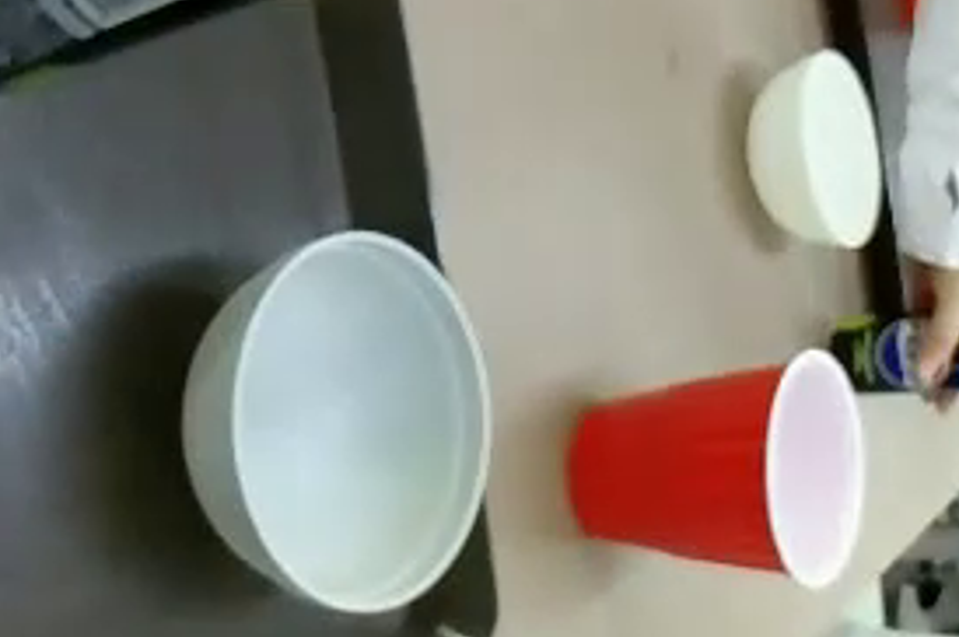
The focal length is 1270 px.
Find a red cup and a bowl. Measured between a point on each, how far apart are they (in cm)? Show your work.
Red cup: pixel (736, 470), depth ≈ 47.7 cm
Bowl: pixel (341, 393), depth ≈ 42.9 cm
Gap across the image ≈ 15.3 cm
Depth gap = 47.7 − 42.9 = 4.8 cm
Total distance = √(gap across the image² + depth gap²) = √(15.3² + 4.8²) = 16.0 cm
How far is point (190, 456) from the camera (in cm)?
38.5
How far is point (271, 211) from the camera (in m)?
0.438
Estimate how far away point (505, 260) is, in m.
0.543
